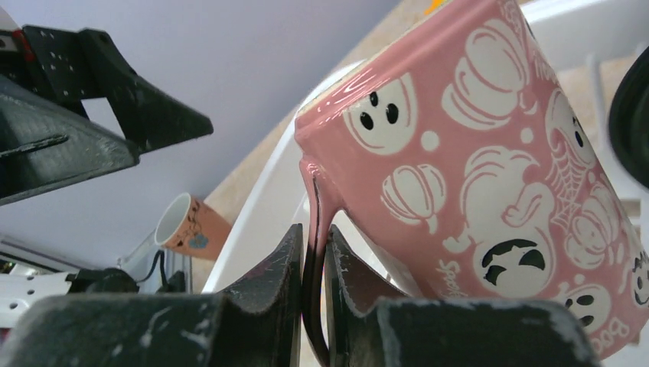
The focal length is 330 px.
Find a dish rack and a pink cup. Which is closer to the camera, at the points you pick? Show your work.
Dish rack: at (591, 32), depth ≈ 17.4 cm
Pink cup: at (449, 154), depth ≈ 9.1 cm
Comparison: 9.1 < 17.4
Answer: pink cup
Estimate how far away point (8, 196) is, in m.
0.17
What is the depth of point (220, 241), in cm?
47.2
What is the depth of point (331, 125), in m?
0.10
